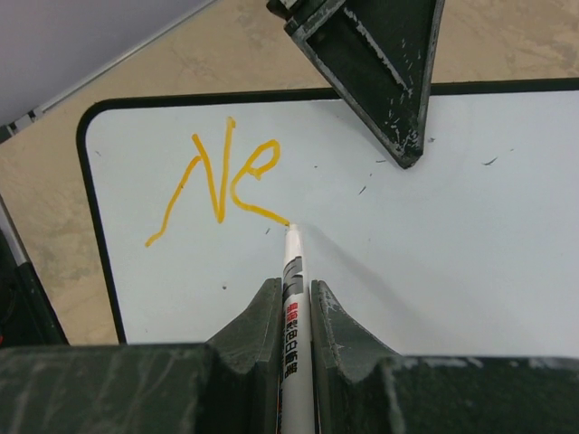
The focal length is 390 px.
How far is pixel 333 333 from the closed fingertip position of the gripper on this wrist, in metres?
0.060

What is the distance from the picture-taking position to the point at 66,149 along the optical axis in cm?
50.3

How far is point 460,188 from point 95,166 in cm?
20.0

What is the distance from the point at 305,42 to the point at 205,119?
7.4 centimetres

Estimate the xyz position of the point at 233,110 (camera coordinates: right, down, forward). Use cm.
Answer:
(-2.9, -5.6, 20.8)

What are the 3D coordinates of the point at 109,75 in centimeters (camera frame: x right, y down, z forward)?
(-25.1, -19.8, 55.7)

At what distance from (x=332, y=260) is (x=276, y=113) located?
0.274 ft

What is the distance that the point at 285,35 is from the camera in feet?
1.707

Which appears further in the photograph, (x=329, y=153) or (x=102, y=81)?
(x=102, y=81)

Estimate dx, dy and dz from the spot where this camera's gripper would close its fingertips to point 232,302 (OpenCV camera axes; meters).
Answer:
(-0.036, 0.020, 0.075)

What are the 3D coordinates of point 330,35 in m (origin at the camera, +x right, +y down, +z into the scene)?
(0.017, -0.076, 0.164)

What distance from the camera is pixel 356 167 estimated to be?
0.204 metres

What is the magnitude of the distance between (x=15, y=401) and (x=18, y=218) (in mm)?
531

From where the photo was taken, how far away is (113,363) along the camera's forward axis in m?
0.033

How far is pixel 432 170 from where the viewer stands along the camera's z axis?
0.651 feet

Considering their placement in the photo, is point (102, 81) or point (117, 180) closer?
point (117, 180)

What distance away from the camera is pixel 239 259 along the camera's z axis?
0.219 m

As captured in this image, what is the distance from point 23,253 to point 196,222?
33.5 centimetres

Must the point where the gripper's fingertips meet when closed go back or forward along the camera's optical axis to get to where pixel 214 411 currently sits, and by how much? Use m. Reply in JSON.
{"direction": "back", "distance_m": 0.117}

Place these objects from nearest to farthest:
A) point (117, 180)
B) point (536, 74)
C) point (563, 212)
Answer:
1. point (563, 212)
2. point (117, 180)
3. point (536, 74)

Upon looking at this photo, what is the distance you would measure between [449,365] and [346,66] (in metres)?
0.158

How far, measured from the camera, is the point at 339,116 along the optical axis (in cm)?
20.0

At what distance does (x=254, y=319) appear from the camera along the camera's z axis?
97 mm

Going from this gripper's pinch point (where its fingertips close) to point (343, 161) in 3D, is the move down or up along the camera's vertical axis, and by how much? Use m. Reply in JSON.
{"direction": "up", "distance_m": 0.057}

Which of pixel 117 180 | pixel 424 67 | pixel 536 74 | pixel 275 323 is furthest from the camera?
pixel 536 74

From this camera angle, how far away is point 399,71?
0.563ft
